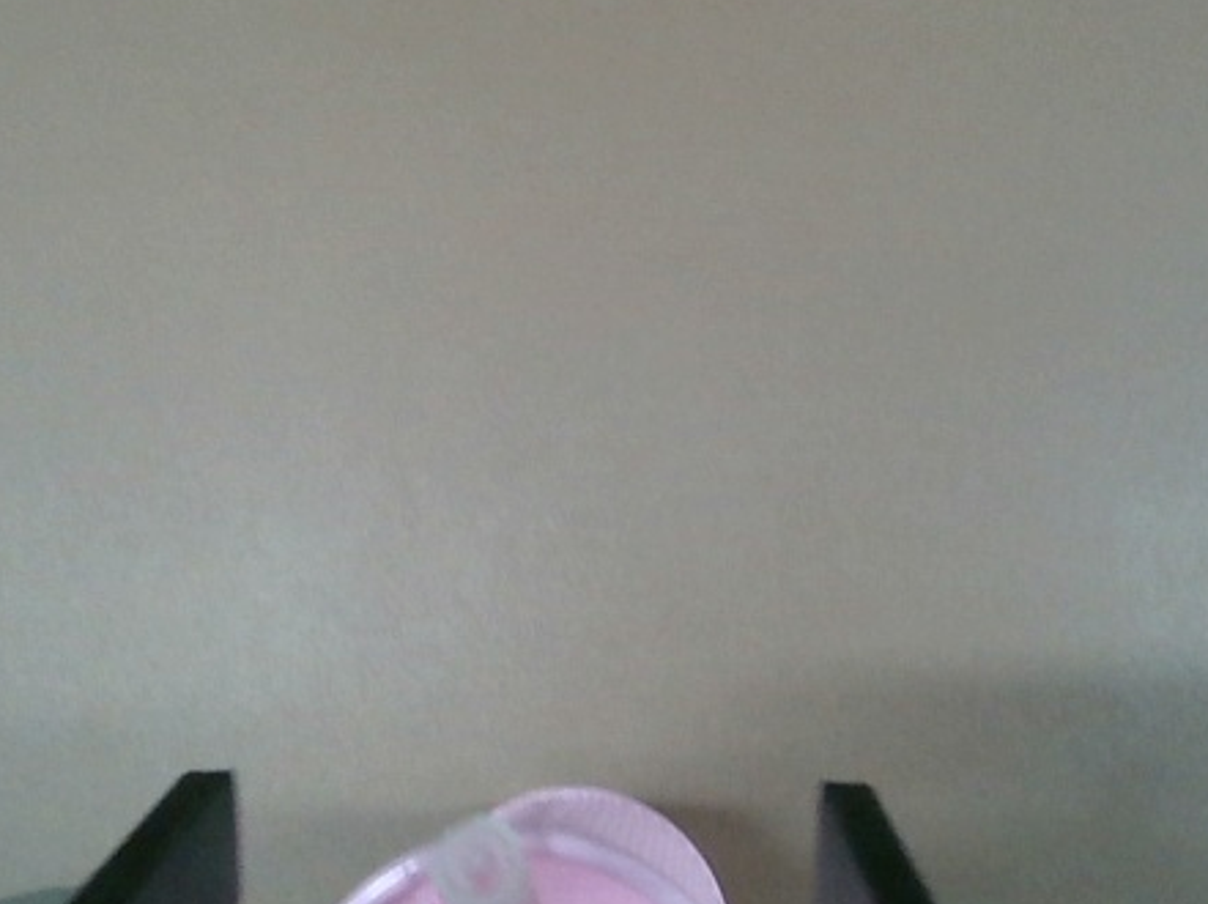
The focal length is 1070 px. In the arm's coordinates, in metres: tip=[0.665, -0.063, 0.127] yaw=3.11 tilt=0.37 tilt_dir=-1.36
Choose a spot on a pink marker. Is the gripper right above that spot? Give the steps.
Pink marker: at (480, 875)
Going straight down, the gripper lands at: (553, 835)
Error right in the image ≈ -0.011 m
Error up in the image ≈ -0.006 m
Image right, in the arm's axes = (cos(yaw), sin(yaw)) = (cos(3.11), sin(3.11)) = (-1.000, 0.032)
Image up, in the arm's axes = (-sin(yaw), cos(yaw)) = (-0.032, -1.000)
Move = error right · image right + error up · image up = -0.011 · (-1.000, 0.032) + (-0.006) · (-0.032, -1.000) = (0.011, 0.006) m
New position = tip + move = (0.665, -0.063) + (0.011, 0.006) = (0.676, -0.057) m
Distance to move = √(0.011² + 0.006²) = 0.013 m
Lined up (within 0.02 m)? 0.013 < 0.02, so yes
